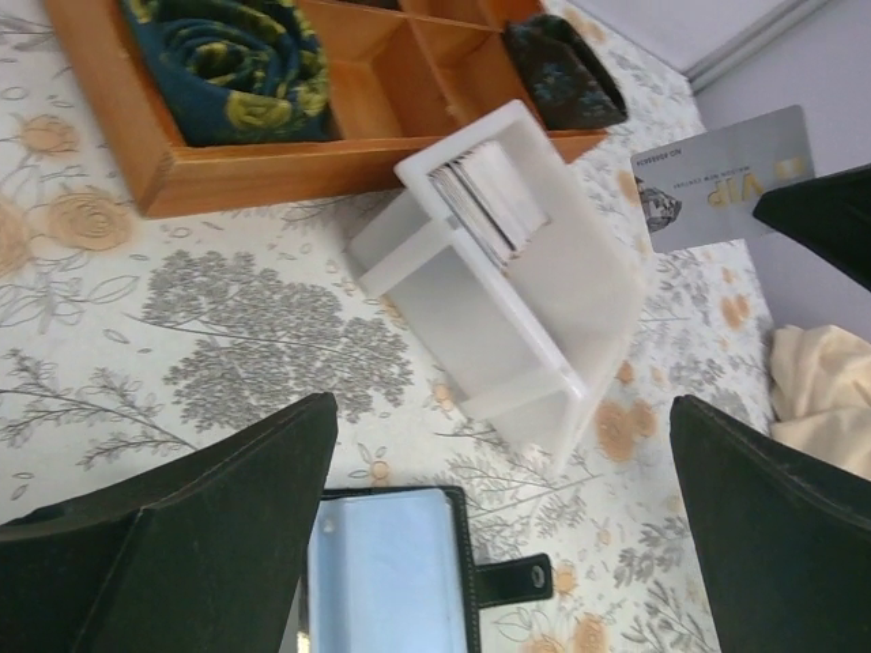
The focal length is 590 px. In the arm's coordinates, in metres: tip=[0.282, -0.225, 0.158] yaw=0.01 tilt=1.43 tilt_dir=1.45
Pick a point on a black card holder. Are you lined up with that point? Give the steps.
Black card holder: pixel (500, 584)
Where the gripper would land if it went straight down: (272, 504)
Error right in the picture ≈ 0.122 m
Error up in the picture ≈ -0.023 m
Picture right, in the arm's axes = (cos(yaw), sin(yaw)) = (cos(0.01), sin(0.01)) = (1.000, 0.010)
Picture up, in the arm's axes = (-sin(yaw), cos(yaw)) = (-0.010, 1.000)
Move = error right × picture right + error up × picture up = 0.122 × (1.000, 0.010) + (-0.023) × (-0.010, 1.000) = (0.122, -0.022) m
New position = tip + move = (0.282, -0.225) + (0.122, -0.022) = (0.404, -0.247) m
Distance to move = √(0.122² + (-0.022)²) = 0.124 m
Lined up (within 0.02 m)? 0.124 ≥ 0.02, so no
